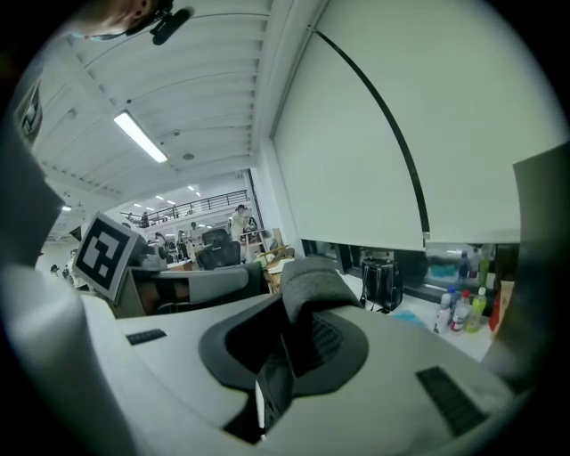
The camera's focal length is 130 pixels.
Distance from camera: which is greater, point x=323, y=203 or point x=339, y=119? Point x=323, y=203.
How far away does point x=202, y=122 sit from the point where this was shot? 1.54 m.
Determine whether point x=317, y=231 is positioned farther from the camera than point x=166, y=185. Write 1 for yes and 0 for no. 0
Depth of point x=401, y=287 from the viewer? 0.60 m.
What's the distance to point x=290, y=108 from the camera position? 1.23 m.
How much distance lies between point x=290, y=108 and point x=202, y=122, point to point? 1.38 m.
